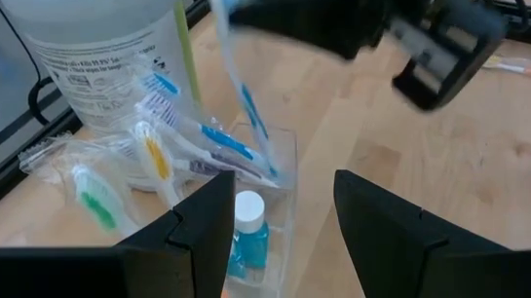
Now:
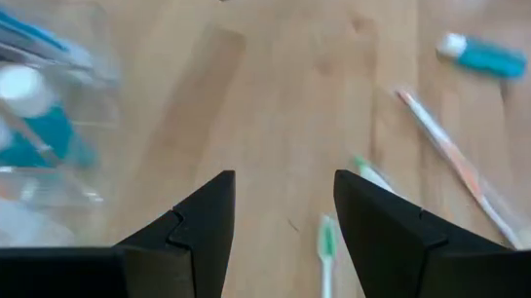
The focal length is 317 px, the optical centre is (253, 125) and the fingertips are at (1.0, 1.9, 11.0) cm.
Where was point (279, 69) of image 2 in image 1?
[434, 191]
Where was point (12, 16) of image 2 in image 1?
[233, 139]
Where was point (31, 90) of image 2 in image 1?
[258, 214]
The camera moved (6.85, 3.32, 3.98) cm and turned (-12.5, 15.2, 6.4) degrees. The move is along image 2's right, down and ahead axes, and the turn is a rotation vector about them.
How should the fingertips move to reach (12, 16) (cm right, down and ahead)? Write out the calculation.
Same point in image 1: (233, 139)
Lens distortion: small
With the camera's turn undone = (233, 139) rotated by (12.5, -15.2, -6.4) degrees = (142, 75)
Shift in x = 142 - 12 = 130 px
Pixels from centre = 142 - 253 = -111 px
Depth = (focal length * move right - pixels from centre * move ahead) / shift = (317 * 6.85 - (-111) * 3.98) / 130 = (2171.45 - (-441.78)) / 130 = 2613.23 / 130 = 20.1 cm
Right of the camera ≈ -15.6 cm
Down from the camera ≈ -7.1 cm
Offset = (right, down, depth) - fingertips = (-15.6, -7.1, 20.1) - (1.0, 1.9, 11.0) = (-16.6, -9.0, 9.1) cm
Between the fingers? no
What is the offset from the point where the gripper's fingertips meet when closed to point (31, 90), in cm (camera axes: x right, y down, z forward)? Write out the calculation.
Same point in image 1: (258, 214)
Lens distortion: small
With the camera's turn undone = (258, 214) rotated by (12.5, -15.2, -6.4) degrees = (180, 147)
Shift in x = 180 - 31 = 149 px
Pixels from centre = 180 - 253 = -73 px
Depth = (focal length * move right - pixels from centre * move ahead) / shift = (317 * 6.85 - (-73) * 3.98) / 149 = (2171.45 - (-290.54)) / 149 = 2461.99 / 149 = 16.5 cm
Right of the camera ≈ -11.7 cm
Down from the camera ≈ -1.9 cm
Offset = (right, down, depth) - fingertips = (-11.7, -1.9, 16.5) - (1.0, 1.9, 11.0) = (-12.7, -3.8, 5.5) cm
Between the fingers? no
